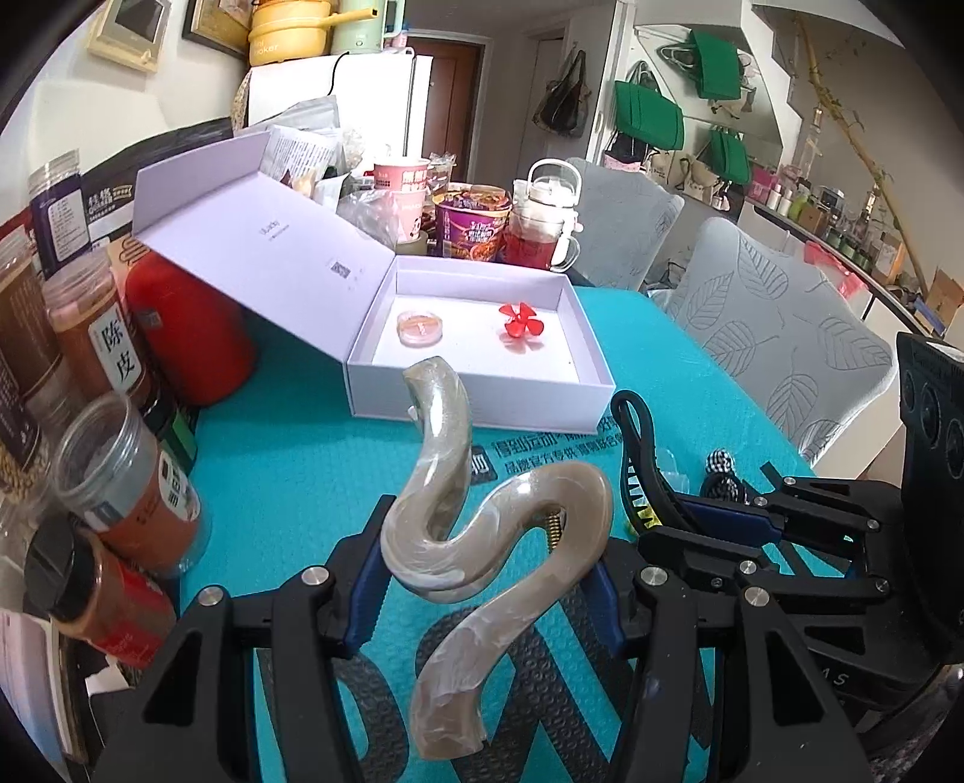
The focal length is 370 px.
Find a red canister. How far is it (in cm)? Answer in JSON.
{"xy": [187, 326], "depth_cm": 23.8}
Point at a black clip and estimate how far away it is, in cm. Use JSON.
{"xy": [639, 458], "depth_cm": 15.5}
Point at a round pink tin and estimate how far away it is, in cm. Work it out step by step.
Pixel: (420, 326)
Opposite edges: (396, 330), (442, 330)
Size in pixels = 442 - 396 = 46 px
Physical size ≈ 5.0 cm
Depth = focal length × physical size / size in pixels = 370 × 5.0 / 46 = 40.2 cm
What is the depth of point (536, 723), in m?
0.155
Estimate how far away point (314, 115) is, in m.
0.427
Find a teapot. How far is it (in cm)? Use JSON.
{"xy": [546, 223], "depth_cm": 49.6}
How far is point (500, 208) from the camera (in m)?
0.533
